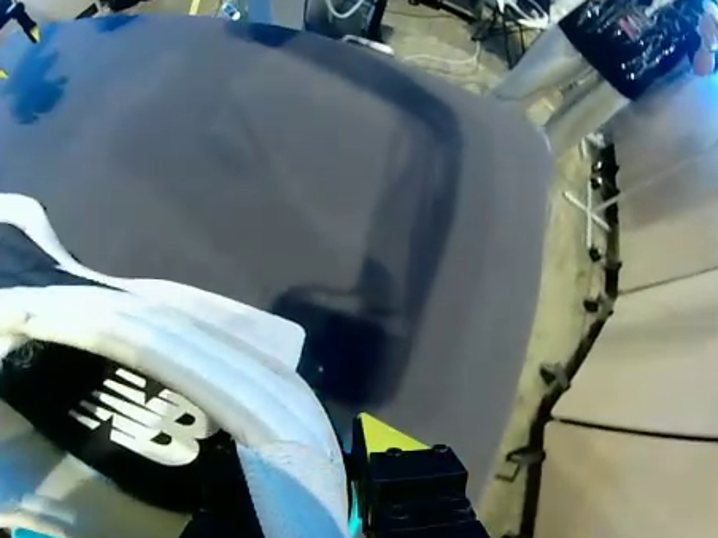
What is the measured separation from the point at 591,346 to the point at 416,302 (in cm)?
150.2

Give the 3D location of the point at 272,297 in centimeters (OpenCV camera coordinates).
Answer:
(-10.9, 3.6, 41.2)

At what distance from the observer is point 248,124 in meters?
0.467

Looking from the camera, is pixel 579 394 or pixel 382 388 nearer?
pixel 382 388

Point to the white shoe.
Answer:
(70, 345)

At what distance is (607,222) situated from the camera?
5.295 ft

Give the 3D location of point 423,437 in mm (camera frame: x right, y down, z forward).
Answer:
(90, 224, 406)

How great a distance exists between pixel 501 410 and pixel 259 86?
64.2cm

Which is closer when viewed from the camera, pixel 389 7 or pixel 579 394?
pixel 579 394

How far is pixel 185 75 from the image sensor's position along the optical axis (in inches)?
18.55

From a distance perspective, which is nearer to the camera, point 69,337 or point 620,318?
point 69,337

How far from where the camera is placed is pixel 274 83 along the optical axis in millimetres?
496

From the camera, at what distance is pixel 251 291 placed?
40.9 cm

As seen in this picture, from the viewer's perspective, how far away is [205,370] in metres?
0.064

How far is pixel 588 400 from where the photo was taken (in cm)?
101.3

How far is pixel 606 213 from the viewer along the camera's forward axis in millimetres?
1629

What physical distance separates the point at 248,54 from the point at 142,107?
215 mm

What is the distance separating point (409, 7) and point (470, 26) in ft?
1.524
